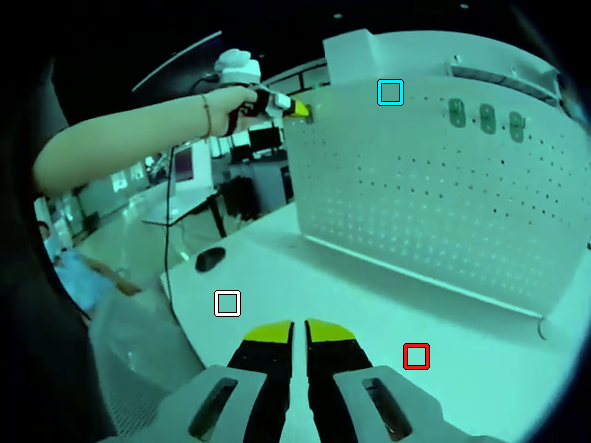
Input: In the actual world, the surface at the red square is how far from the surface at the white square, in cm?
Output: approx 36.2 cm
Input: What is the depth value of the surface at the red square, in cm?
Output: Roughly 20.3 cm from the viewpoint.
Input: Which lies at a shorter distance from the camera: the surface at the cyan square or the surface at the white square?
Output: Going with the surface at the cyan square.
